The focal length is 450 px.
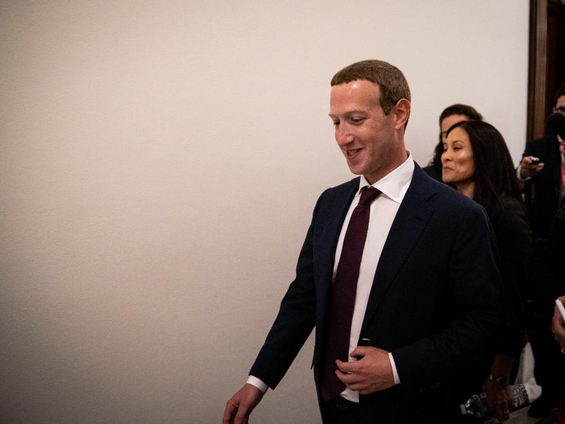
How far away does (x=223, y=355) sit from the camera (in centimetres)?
184

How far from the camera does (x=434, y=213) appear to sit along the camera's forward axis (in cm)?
114

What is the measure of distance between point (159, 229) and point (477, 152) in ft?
4.62

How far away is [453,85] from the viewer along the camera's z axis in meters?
2.61

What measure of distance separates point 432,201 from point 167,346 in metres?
1.13

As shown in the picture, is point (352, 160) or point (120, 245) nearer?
point (352, 160)

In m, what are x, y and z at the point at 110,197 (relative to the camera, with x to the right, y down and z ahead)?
(-0.60, -0.05, 1.57)

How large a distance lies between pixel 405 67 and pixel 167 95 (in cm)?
132

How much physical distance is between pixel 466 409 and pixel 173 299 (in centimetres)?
118

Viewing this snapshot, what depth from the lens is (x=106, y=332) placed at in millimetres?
1595

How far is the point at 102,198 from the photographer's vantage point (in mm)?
1559

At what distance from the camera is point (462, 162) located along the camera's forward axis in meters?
2.04

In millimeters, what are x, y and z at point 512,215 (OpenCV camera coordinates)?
(937, 15, 1842)

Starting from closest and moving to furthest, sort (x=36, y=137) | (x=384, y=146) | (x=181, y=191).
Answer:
(x=384, y=146), (x=36, y=137), (x=181, y=191)

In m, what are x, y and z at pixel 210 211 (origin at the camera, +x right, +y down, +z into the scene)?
(-0.28, 0.00, 1.77)

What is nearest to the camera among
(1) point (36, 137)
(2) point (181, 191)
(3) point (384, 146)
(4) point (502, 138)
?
(3) point (384, 146)

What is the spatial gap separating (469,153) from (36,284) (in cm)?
181

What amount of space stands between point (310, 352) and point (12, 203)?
1.36 m

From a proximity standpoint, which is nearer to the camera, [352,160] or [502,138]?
[352,160]

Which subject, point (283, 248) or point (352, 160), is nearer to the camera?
point (352, 160)

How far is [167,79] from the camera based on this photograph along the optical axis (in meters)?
1.65

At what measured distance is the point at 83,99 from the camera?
151 centimetres

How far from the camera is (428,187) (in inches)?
47.3
